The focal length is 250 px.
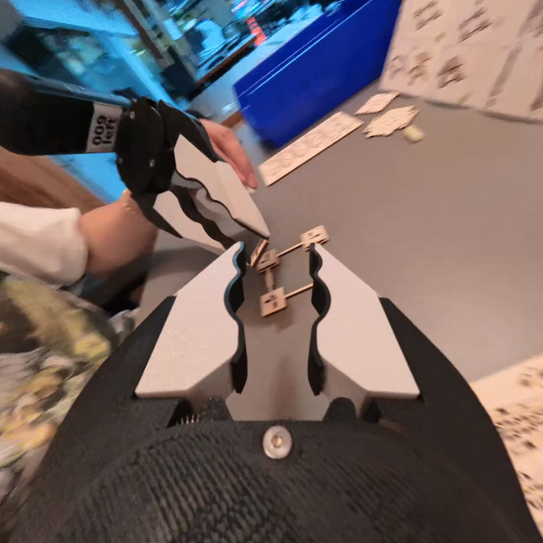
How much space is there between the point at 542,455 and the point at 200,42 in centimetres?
620.6

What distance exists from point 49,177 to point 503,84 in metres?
1.06

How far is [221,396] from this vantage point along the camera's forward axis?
0.239 feet

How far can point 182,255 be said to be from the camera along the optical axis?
16.26 inches

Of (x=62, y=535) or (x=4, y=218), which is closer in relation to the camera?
(x=62, y=535)

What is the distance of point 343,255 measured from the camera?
9.41 inches

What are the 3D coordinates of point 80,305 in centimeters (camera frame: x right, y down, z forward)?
(-29.7, 5.2, 40.0)

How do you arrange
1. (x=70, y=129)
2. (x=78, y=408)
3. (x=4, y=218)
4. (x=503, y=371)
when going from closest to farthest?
1. (x=78, y=408)
2. (x=503, y=371)
3. (x=70, y=129)
4. (x=4, y=218)

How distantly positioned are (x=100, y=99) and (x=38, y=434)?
12.80 inches

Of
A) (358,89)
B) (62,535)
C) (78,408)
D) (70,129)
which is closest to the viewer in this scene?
(62,535)

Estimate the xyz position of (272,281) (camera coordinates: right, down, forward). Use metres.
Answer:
(0.002, 0.011, 0.265)

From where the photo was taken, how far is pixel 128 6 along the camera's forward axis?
365.1 cm

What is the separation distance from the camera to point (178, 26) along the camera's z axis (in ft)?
14.46

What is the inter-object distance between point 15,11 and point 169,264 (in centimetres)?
573.6

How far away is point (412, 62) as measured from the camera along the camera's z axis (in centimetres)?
33.0

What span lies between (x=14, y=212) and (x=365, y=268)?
0.49 m

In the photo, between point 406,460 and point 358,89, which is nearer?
point 406,460

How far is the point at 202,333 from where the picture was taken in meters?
0.08

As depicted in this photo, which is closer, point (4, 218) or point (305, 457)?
point (305, 457)

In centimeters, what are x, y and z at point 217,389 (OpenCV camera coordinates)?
(-1.5, 3.2, 7.0)

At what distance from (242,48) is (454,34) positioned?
106.49 inches

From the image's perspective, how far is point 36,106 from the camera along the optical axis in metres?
0.15

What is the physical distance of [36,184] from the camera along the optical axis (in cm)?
73.3
